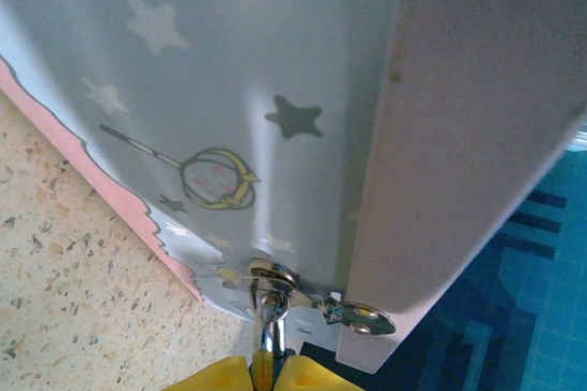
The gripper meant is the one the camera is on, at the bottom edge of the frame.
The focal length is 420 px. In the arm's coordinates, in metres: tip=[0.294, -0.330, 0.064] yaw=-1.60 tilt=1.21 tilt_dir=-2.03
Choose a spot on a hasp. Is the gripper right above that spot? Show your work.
Hasp: pixel (274, 280)
Going straight down, the gripper lands at: (73, 301)
Error right in the image: about 0.023 m
Error up in the image: about 0.006 m
Image right, in the arm's axes = (cos(yaw), sin(yaw)) = (cos(-1.60), sin(-1.60)) = (-0.029, -1.000)
Image up, in the arm's axes = (-sin(yaw), cos(yaw)) = (1.000, -0.029)
Move = error right * image right + error up * image up = 0.023 * (-0.029, -1.000) + 0.006 * (1.000, -0.029) = (0.005, -0.023) m
Goal = tip + move = (0.294, -0.330) + (0.005, -0.023) = (0.299, -0.353) m
Length of the move = sqrt(0.005^2 + (-0.023)^2) = 0.024 m
Lined up (within 0.02 m)? 0.024 >= 0.02, so no
